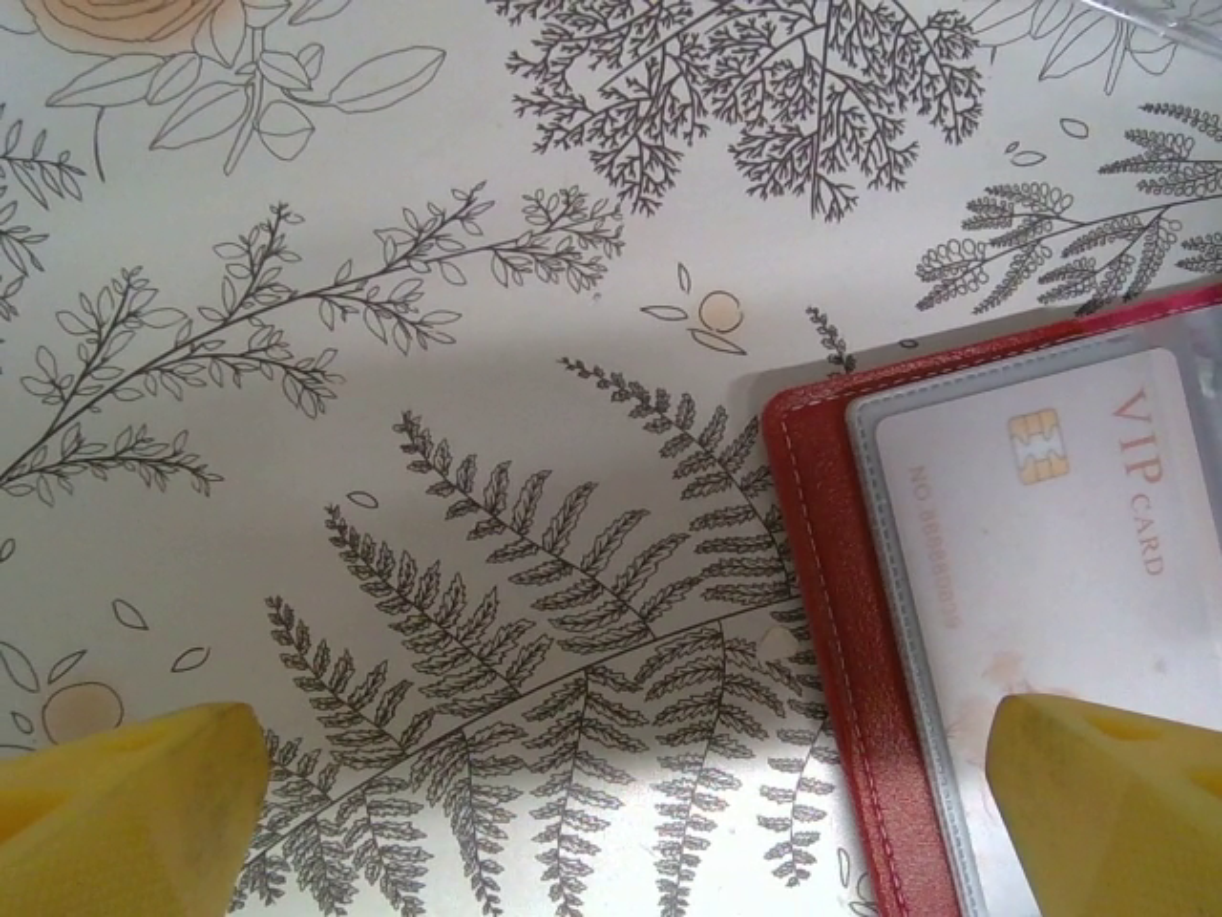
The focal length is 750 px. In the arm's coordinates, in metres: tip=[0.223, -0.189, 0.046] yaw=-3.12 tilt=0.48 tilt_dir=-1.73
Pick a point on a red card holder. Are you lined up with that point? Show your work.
Red card holder: at (821, 631)
Going straight down, the gripper lands at: (612, 664)
Offset right in the image ≈ 0.035 m
Offset up in the image ≈ 0.005 m
Image right, in the arm's axes = (cos(yaw), sin(yaw)) = (cos(-3.12), sin(-3.12)) = (-1.000, -0.022)
Image up, in the arm's axes = (-sin(yaw), cos(yaw)) = (0.022, -1.000)
Move = offset right × image right + offset up × image up = 0.035 × (-1.000, -0.022) + 0.005 × (0.022, -1.000) = (-0.035, -0.006) m
New position = tip + move = (0.223, -0.189) + (-0.035, -0.006) = (0.188, -0.195) m
Distance to move = √((-0.035)² + (-0.006)²) = 0.036 m
Lined up (within 0.02 m)? 0.036 ≥ 0.02, so no
